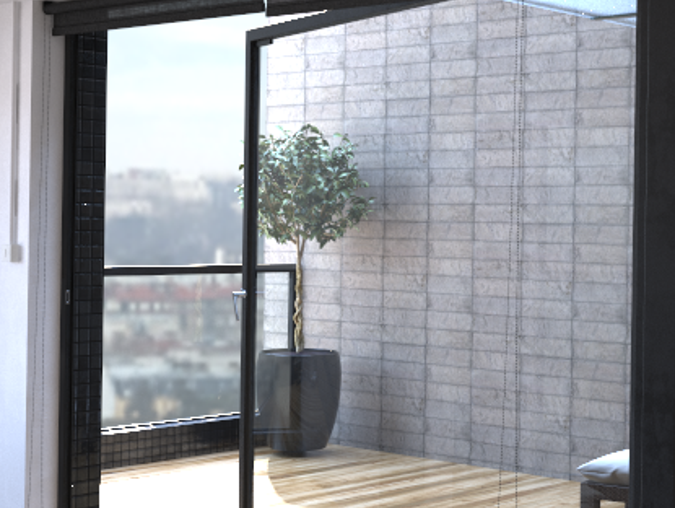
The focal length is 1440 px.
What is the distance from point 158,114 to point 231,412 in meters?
35.5

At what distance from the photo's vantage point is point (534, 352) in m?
3.99

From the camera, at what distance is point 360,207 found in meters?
4.90

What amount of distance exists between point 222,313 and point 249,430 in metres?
2.88

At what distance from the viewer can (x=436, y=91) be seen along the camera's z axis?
14.6 ft

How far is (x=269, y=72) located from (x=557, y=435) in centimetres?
220

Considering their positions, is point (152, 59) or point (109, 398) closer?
point (109, 398)

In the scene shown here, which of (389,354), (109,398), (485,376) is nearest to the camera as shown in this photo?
(485,376)

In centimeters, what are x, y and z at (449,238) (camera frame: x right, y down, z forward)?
(34, -5, 439)

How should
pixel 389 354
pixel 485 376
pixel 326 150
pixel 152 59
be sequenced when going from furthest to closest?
pixel 152 59 → pixel 326 150 → pixel 389 354 → pixel 485 376

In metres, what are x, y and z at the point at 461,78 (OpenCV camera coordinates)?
(0.37, -0.53, 4.34)

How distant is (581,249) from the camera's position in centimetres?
380

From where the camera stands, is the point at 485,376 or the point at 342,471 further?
the point at 342,471

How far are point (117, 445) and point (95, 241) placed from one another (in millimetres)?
2774

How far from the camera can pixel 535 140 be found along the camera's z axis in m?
3.98

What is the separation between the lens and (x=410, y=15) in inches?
181

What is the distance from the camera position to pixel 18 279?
17.2ft

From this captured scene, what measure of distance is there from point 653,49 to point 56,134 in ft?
8.23

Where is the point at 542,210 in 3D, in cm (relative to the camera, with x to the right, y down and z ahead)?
(57, -12, 396)

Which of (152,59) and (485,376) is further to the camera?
(152,59)

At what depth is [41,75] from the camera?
5.21 m

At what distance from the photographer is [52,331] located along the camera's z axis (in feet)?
17.3

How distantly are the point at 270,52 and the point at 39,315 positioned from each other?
1.28m
